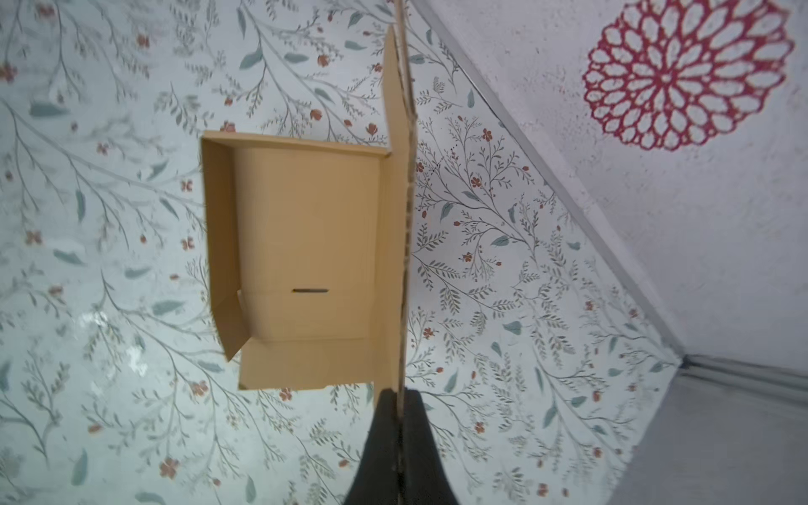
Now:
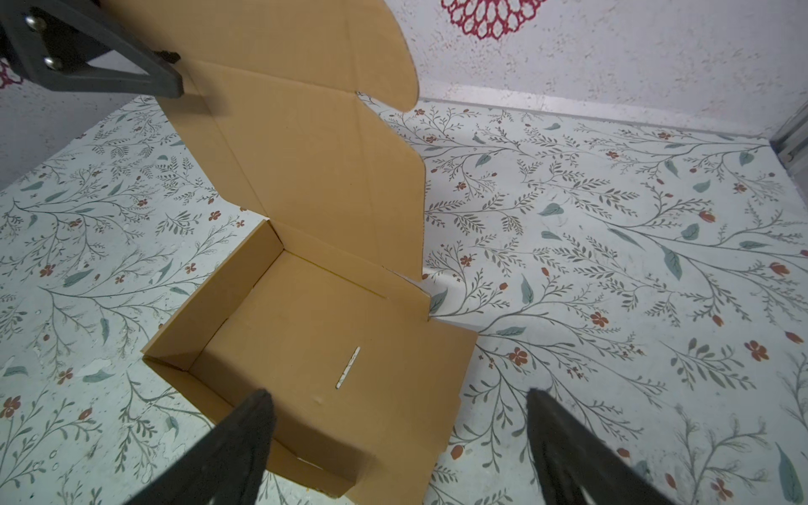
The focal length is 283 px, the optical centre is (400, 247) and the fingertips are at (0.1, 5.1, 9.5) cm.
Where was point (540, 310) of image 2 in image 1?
[451, 401]
